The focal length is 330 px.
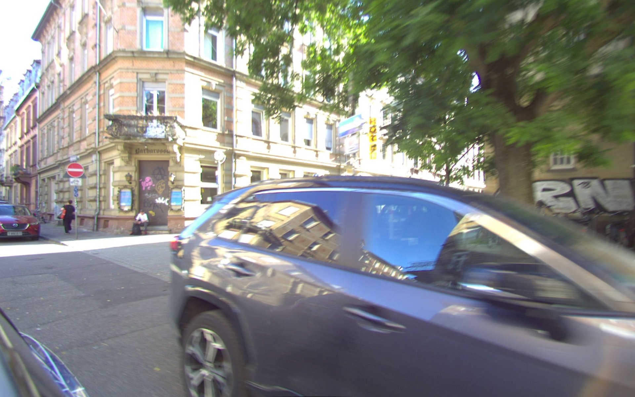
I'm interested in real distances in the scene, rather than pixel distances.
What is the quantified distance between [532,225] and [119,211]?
673 inches

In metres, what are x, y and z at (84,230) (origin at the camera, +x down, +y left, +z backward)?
(1.63, 11.44, -16.56)

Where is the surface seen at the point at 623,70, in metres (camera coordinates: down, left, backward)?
(-1.31, -3.32, -3.52)

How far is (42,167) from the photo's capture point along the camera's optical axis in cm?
2617

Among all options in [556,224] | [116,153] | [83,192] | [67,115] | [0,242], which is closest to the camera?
[556,224]

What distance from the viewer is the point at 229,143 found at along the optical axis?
1762 cm

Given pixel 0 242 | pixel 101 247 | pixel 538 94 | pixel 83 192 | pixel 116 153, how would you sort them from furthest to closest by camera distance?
pixel 83 192
pixel 116 153
pixel 0 242
pixel 101 247
pixel 538 94

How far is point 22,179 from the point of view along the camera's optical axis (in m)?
30.3

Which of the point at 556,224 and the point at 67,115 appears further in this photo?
the point at 67,115

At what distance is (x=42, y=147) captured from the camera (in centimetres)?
2773

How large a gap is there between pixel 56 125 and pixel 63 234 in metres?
13.1

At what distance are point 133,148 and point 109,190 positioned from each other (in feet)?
10.5

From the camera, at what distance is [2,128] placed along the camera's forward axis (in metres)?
42.3

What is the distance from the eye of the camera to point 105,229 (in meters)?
16.3

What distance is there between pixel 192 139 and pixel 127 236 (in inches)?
206

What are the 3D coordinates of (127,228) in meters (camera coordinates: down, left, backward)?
(1.43, 8.67, -15.43)

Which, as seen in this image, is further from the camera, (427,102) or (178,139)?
(178,139)

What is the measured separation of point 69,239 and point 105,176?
4893 millimetres

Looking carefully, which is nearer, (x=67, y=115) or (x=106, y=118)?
(x=106, y=118)

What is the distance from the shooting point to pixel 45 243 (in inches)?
481

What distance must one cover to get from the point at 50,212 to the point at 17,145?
18140 millimetres

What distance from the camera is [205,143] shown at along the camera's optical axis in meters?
16.4

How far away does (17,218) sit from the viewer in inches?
532
